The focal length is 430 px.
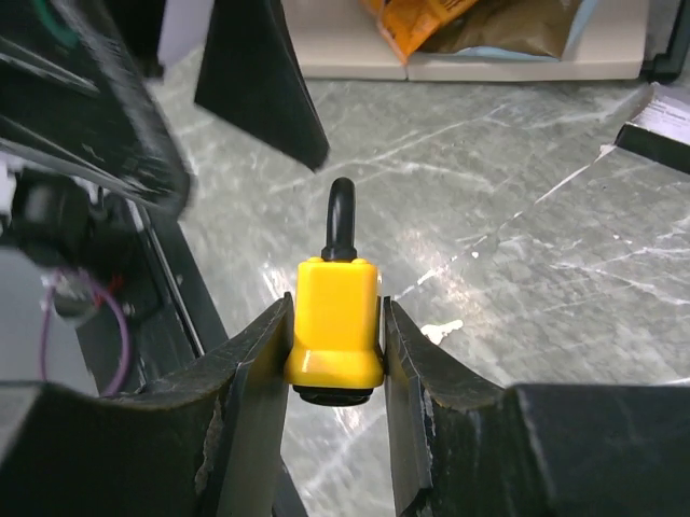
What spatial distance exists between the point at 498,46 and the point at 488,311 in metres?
0.256

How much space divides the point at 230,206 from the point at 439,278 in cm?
26.5

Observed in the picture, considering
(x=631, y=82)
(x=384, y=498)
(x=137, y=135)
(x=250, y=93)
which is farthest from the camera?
(x=631, y=82)

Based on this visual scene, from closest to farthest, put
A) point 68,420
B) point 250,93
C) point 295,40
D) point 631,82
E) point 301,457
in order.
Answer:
point 68,420 → point 250,93 → point 301,457 → point 631,82 → point 295,40

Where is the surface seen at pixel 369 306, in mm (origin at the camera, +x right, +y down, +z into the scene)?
(4, 14, 116)

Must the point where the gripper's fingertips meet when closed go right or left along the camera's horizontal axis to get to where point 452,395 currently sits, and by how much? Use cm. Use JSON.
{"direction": "right", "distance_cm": 2.1}

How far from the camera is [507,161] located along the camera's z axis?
42.5 cm

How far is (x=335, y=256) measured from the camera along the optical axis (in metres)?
0.121

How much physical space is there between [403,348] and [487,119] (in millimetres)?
410

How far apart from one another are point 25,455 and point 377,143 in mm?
470

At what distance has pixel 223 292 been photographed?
468 mm

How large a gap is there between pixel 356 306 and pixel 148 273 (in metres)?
0.458

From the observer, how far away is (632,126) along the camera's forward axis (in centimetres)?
36.5

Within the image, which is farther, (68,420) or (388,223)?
(388,223)

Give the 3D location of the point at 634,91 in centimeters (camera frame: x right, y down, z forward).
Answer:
(27.6, -16.2, 41.1)

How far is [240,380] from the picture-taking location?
81mm

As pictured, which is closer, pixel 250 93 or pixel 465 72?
pixel 250 93

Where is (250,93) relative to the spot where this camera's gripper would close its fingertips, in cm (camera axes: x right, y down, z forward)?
(-4.2, -9.4, 4.7)

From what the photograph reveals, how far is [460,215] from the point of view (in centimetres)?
41.9

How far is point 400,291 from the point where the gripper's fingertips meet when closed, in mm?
266

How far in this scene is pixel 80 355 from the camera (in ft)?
1.603

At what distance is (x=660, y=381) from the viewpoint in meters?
0.325

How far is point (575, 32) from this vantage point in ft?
1.341

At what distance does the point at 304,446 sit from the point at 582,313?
27.1cm

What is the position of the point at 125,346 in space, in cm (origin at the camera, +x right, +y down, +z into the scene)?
(-25.2, 10.0, 46.7)

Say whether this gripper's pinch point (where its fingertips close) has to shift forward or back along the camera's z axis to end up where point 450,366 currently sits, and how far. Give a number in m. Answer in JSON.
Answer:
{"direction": "back", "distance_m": 0.063}

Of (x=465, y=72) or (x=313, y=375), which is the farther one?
(x=465, y=72)
